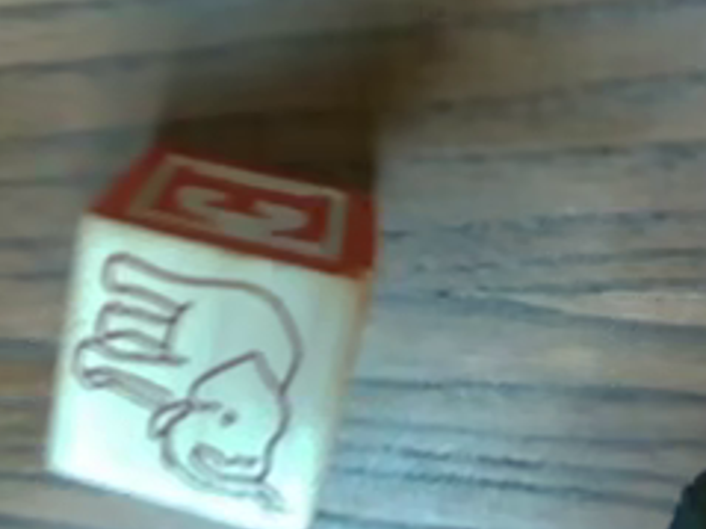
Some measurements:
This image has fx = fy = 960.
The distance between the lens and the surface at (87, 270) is 9 centimeters.
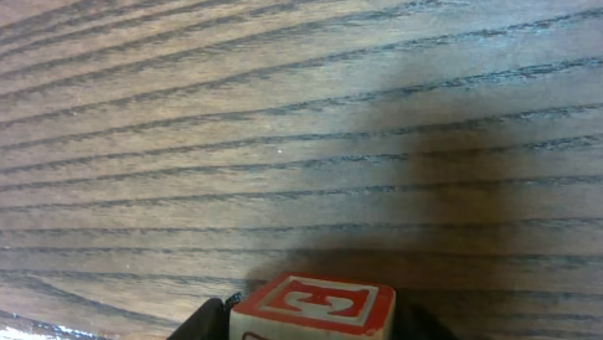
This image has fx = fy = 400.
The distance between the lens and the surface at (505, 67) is 9 centimeters.
